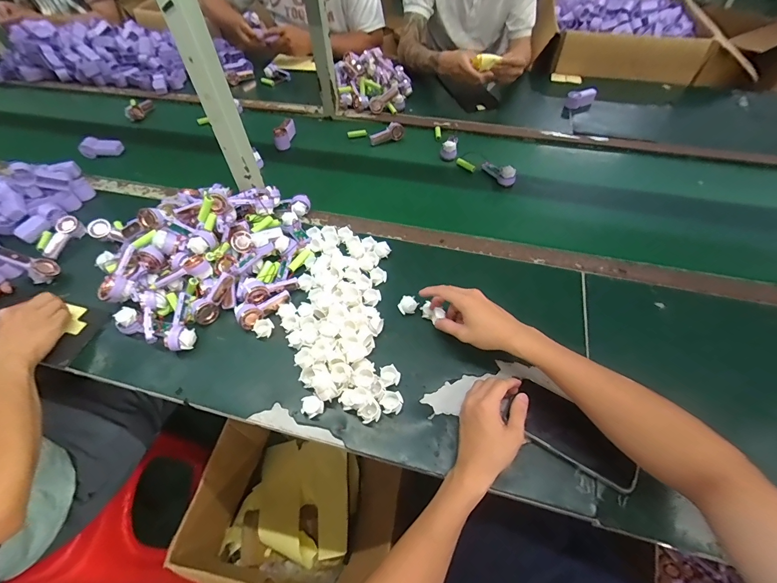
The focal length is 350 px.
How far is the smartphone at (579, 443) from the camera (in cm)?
48.0
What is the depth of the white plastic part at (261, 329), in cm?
58.5
